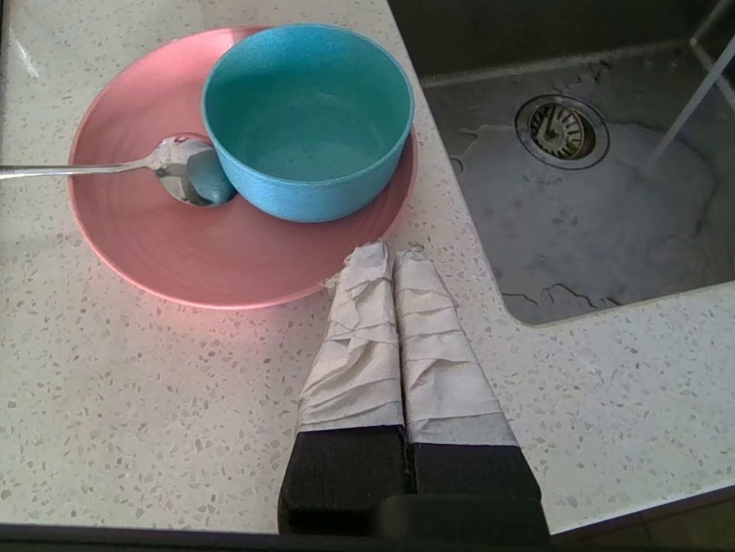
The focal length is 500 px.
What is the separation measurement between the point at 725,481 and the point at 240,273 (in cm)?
26.2

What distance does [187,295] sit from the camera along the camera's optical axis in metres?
0.239

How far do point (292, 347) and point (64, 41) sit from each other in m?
0.277

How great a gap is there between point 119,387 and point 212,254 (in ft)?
0.274

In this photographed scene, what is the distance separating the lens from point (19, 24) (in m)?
0.343

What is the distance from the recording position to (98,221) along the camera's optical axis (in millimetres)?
259

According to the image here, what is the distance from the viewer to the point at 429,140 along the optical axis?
326 millimetres

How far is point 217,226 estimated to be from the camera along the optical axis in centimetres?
28.3

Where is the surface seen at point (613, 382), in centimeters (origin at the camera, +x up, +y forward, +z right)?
(-5.5, 26.3, 12.7)

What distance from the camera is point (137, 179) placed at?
285 mm

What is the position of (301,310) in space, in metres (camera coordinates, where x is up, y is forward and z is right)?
(-0.018, 0.268, -0.036)

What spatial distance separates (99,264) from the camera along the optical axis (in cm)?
27.1

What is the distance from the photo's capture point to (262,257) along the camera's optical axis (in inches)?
10.71

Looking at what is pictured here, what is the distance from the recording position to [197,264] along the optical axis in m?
0.263

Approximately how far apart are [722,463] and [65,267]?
357 mm

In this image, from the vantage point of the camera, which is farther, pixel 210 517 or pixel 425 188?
pixel 425 188

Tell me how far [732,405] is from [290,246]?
9.63 inches

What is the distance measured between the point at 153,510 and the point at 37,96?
27.3 centimetres

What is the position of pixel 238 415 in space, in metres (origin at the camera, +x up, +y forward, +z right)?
(-0.069, 0.241, -0.064)

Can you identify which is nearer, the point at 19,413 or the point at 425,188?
the point at 19,413
